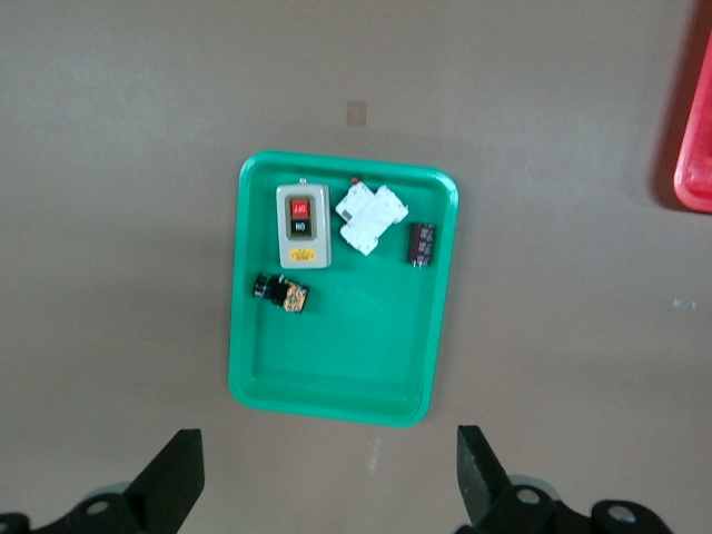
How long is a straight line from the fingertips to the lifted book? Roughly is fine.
I can't spot any lifted book.
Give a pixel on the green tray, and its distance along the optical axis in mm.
(334,367), 580 millimetres
